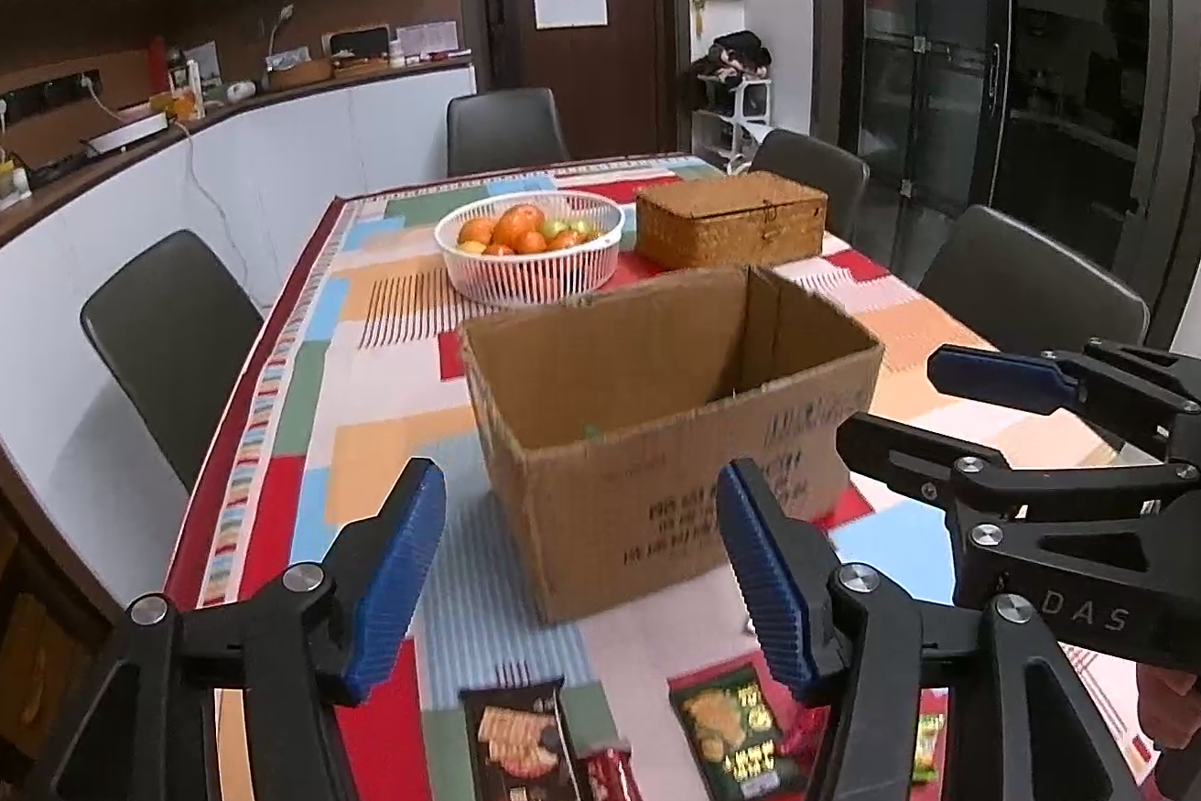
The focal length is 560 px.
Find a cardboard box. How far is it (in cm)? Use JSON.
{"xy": [614, 404], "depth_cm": 43.9}
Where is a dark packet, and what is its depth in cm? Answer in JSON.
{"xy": [513, 730], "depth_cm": 25.1}
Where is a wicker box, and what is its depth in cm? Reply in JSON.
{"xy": [757, 217], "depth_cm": 71.7}
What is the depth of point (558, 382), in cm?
41.2
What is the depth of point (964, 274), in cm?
69.8
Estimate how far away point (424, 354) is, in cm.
61.9
